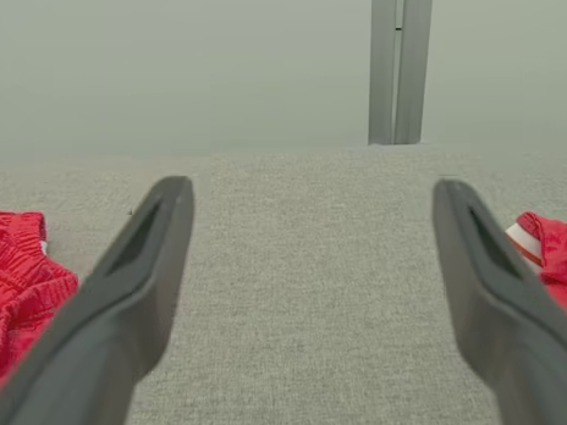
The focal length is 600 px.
Input: distance camera the point at (149, 315)
I need it in cm. Leave out the unit.
Output: 8.4
Input: Guess how far the point at (387, 412) is from the lens. I need it in cm. Leave out the unit.
Output: 27.9
Input: Which object, the point at (279, 200) or the point at (369, 357), has more distance to the camera?
Output: point at (279, 200)
Input: Estimate the camera's range to the point at (86, 421). I need it in cm. Leave out the unit.
Output: 6.8
Input: I'd like the distance from the camera to the point at (348, 303). I need it in cm. Leave out the unit.
Output: 33.9
Input: The point at (292, 342) is less than 70 cm from camera, true? Yes or no?
Output: Yes
